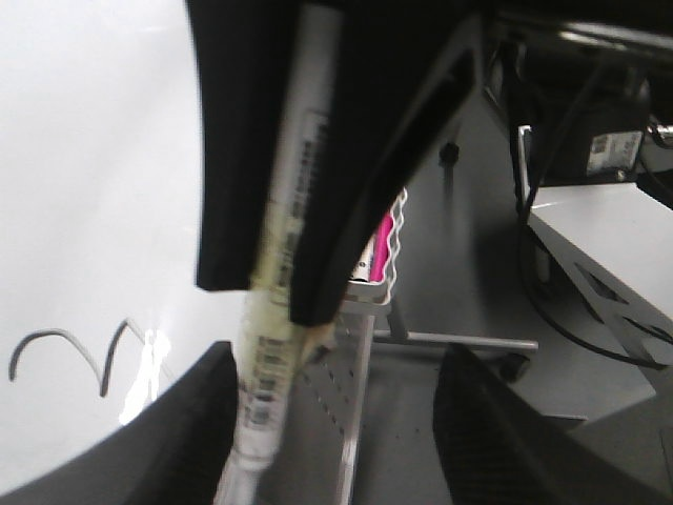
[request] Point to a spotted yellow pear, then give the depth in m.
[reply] I don't see a spotted yellow pear.
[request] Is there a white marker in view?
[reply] Yes
